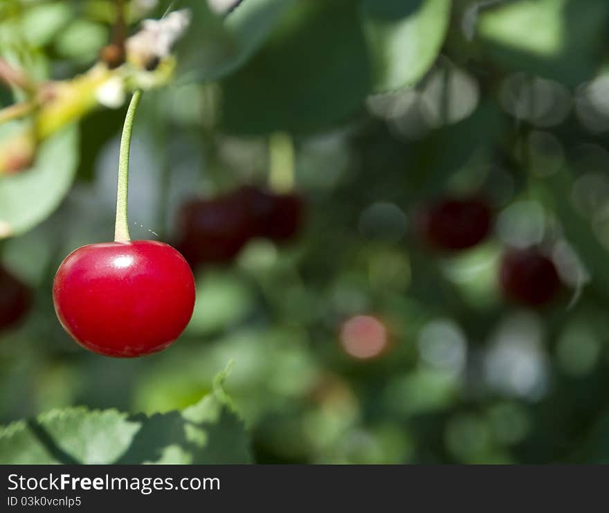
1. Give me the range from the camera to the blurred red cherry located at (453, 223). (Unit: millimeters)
about 308mm
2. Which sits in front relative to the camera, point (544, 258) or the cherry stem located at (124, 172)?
the cherry stem located at (124, 172)
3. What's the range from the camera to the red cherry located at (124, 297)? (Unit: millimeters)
about 182mm
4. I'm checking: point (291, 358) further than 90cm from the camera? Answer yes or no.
no
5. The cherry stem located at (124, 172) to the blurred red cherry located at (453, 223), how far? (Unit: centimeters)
about 14.0cm
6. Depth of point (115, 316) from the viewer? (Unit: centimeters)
about 18.3cm
